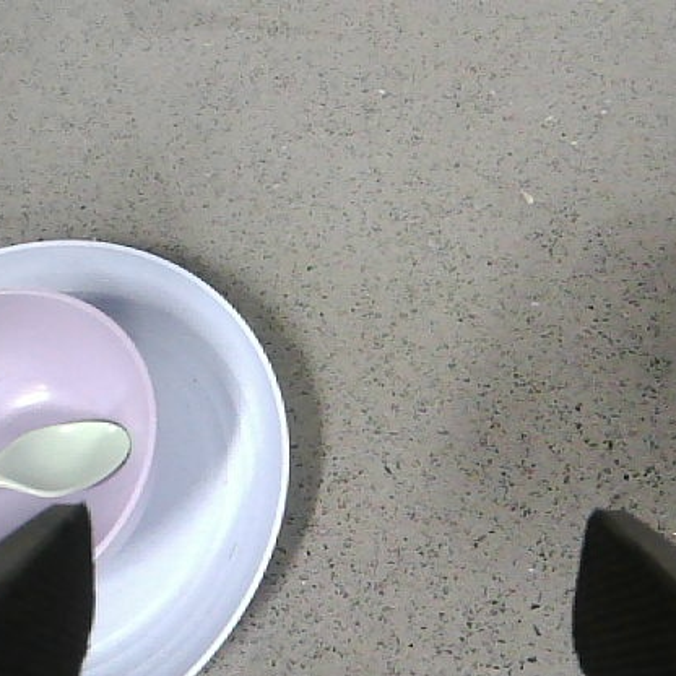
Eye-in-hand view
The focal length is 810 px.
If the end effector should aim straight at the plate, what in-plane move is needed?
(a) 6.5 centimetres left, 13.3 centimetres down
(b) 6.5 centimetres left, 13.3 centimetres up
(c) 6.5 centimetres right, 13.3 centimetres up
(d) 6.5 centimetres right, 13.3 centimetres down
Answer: a
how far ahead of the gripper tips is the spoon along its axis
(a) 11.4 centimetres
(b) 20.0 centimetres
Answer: b
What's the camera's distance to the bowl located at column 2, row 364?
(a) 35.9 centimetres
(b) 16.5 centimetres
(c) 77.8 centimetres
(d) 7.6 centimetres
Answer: a
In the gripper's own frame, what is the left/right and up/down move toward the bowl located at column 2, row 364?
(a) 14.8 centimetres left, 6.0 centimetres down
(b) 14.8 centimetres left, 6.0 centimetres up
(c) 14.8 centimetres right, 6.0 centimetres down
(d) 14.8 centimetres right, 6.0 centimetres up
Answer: a
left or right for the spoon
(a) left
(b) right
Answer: a
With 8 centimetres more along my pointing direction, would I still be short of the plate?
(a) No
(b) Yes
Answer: b
